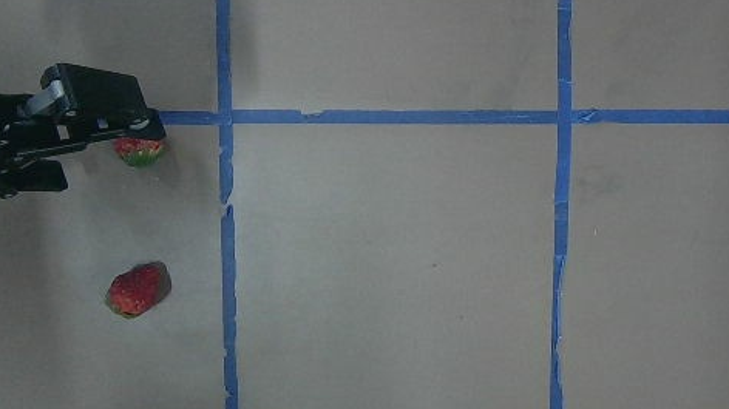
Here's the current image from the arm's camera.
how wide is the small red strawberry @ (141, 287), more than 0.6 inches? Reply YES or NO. YES.
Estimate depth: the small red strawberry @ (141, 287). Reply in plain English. The small red strawberry @ (141, 287) appears at a camera distance of 19.9 inches.
